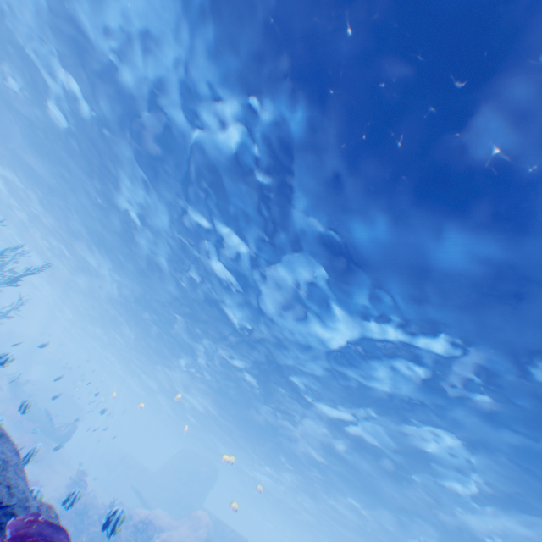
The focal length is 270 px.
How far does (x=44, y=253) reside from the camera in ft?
101

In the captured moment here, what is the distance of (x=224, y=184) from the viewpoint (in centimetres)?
1091

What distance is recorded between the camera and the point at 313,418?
1811 centimetres

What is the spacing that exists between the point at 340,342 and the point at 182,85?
1200cm

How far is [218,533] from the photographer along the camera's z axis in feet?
88.4

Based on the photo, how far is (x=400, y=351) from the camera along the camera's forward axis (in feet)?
35.7

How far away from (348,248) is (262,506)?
54.5m

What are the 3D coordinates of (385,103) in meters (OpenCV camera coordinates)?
(2.84, -4.14, 6.71)

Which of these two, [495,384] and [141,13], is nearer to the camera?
[141,13]

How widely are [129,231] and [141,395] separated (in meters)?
42.4

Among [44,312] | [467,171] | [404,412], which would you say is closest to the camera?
[467,171]

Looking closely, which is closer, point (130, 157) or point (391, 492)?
point (130, 157)

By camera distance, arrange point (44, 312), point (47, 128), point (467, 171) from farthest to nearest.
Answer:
1. point (44, 312)
2. point (47, 128)
3. point (467, 171)

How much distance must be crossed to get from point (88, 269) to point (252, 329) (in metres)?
19.3

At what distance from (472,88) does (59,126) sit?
18.8 meters

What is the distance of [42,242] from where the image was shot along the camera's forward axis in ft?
94.4

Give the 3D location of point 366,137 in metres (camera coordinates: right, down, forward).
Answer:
(2.58, -3.62, 7.35)

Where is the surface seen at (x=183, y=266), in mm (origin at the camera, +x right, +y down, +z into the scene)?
(-5226, -278, 16156)

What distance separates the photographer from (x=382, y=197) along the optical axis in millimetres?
7988

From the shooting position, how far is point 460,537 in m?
16.5

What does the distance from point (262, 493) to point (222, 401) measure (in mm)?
24270

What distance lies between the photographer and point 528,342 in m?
8.07

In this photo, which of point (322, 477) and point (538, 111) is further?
point (322, 477)
